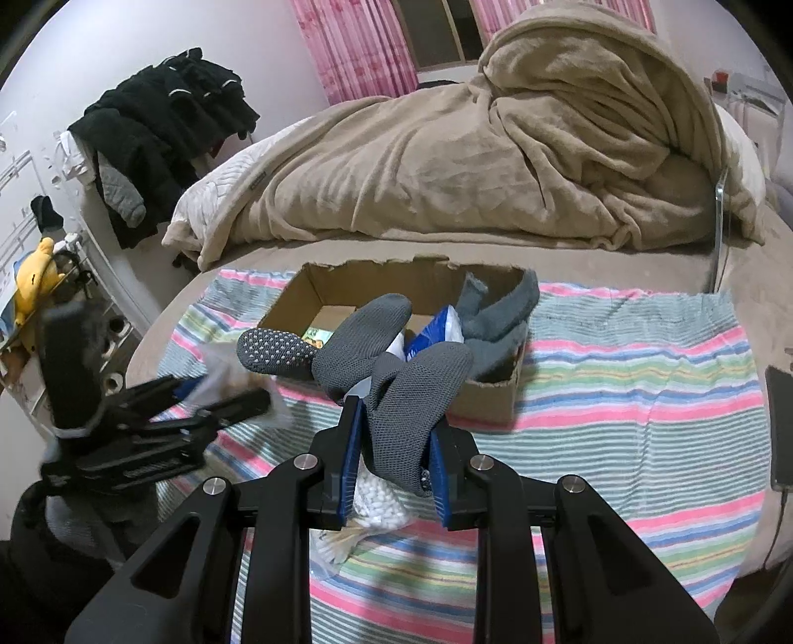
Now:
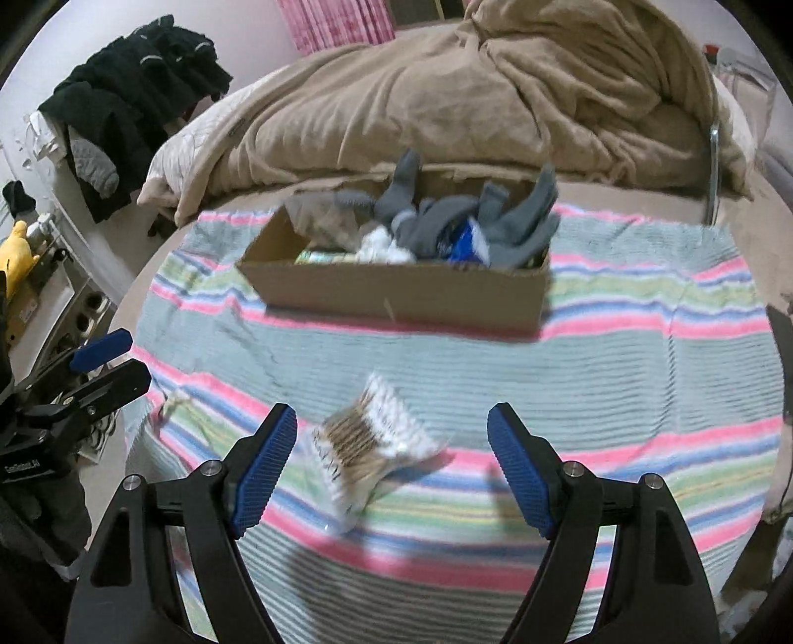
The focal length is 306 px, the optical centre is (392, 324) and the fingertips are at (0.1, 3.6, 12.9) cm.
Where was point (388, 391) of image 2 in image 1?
[369, 473]
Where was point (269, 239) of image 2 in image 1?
[283, 307]
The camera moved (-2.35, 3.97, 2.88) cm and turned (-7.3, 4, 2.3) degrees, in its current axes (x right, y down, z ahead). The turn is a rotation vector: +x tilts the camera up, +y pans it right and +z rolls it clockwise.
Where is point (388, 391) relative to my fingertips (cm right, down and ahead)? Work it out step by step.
Same point in image 1: (369, 473)
Lens distortion: too large to triangulate
Depth ≈ 18.0 cm
Right of the camera = (x − centre x) × depth ÷ focal length = (388 − 392) × 18.0 ÷ 306 = -0.2 cm
Down from the camera = (y − centre y) × depth ÷ focal length = (391 − 324) × 18.0 ÷ 306 = 3.9 cm
From the fingertips = (right, down, depth) − fingertips = (-0.2, 3.9, 18.0) − (0.1, 3.6, 12.9) = (-0.3, 0.3, 5.1) cm
If I closed now, would that point be between the fingertips? no
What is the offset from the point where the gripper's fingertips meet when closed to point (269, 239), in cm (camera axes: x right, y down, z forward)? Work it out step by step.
Same point in image 1: (283, 307)
Lens distortion: too large to triangulate
Depth ≈ 28.3 cm
Right of the camera ≈ -12.4 cm
Down from the camera ≈ -8.7 cm
From the fingertips = (right, down, depth) − fingertips = (-12.4, -8.7, 28.3) − (0.1, 3.6, 12.9) = (-12.5, -12.3, 15.4) cm
If I closed now, would that point be between the fingertips? no
